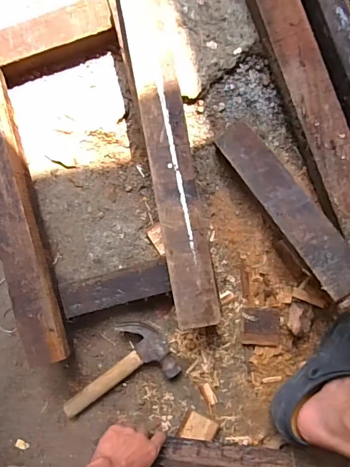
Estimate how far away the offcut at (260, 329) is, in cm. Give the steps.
Edges: (242, 327), (280, 327)
Physical span: about 6.4 cm
Span in the image = 280 - 242 = 38 px
Focal length: about 400 px
Distance from the camera = focal length * physical span / span in the image = 400 * 6.4 / 38 = 67.4 cm
